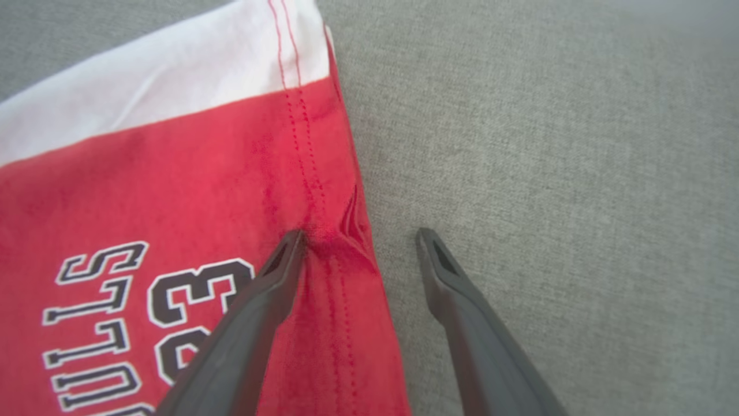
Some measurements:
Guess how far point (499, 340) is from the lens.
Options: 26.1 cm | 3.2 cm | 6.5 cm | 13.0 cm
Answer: 6.5 cm
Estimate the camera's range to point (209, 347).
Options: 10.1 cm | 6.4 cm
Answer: 6.4 cm
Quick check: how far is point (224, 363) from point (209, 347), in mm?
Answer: 5 mm
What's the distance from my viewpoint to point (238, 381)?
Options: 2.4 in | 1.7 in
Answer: 2.4 in
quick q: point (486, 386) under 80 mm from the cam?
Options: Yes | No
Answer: Yes
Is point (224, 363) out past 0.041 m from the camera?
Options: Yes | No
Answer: Yes
